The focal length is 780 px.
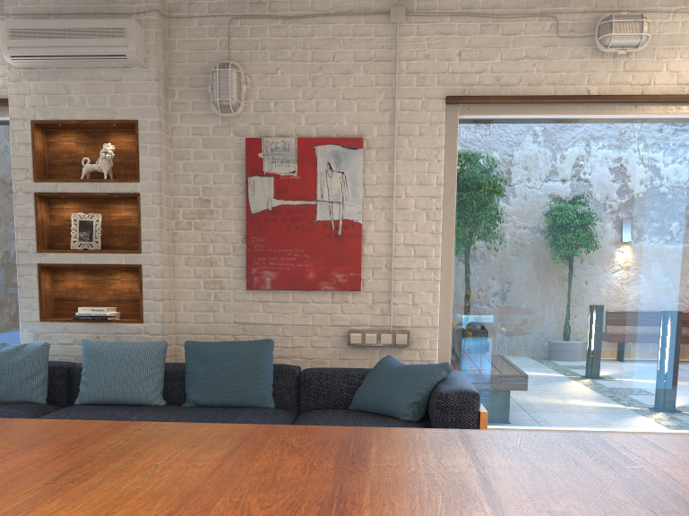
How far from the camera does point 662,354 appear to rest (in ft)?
16.6

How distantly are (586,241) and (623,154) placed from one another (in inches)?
22.5

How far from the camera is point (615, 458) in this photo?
38.7 inches

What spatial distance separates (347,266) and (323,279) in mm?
173

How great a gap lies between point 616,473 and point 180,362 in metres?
4.52

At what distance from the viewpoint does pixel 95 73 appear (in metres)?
5.09

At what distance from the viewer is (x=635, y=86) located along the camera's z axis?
5.06 m

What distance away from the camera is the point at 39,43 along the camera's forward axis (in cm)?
492

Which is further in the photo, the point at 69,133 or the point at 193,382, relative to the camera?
the point at 69,133

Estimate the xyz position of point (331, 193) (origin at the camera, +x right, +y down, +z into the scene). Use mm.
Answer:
(-80, -398, 5113)

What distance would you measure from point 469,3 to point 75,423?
4485 millimetres

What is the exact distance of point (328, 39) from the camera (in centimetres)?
518

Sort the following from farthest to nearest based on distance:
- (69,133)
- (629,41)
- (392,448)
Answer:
(69,133) → (629,41) → (392,448)

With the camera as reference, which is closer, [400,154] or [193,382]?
[193,382]

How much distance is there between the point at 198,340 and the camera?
5167 millimetres

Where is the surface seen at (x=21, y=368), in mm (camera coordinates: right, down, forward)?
(-1939, 657, 4638)

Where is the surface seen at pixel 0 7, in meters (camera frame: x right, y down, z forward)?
(-2.19, -1.56, 5.33)

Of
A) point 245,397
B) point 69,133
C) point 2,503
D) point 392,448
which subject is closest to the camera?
point 2,503

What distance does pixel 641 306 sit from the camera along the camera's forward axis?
509cm

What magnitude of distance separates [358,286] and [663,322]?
198 cm

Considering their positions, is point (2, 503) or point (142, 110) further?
point (142, 110)

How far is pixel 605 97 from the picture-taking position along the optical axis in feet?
16.5

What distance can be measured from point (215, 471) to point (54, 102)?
469 cm
